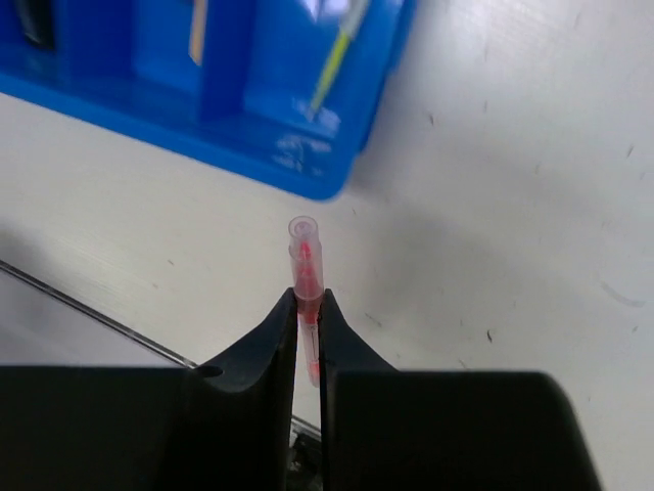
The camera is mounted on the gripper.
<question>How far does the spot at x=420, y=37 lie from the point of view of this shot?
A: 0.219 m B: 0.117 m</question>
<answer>A: 0.219 m</answer>
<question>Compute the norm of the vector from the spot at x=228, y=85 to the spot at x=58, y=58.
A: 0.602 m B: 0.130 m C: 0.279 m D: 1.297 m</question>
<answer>B: 0.130 m</answer>
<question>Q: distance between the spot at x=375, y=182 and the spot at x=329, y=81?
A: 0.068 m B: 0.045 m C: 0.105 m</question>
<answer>A: 0.068 m</answer>
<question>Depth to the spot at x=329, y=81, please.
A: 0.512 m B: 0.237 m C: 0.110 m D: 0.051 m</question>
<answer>B: 0.237 m</answer>
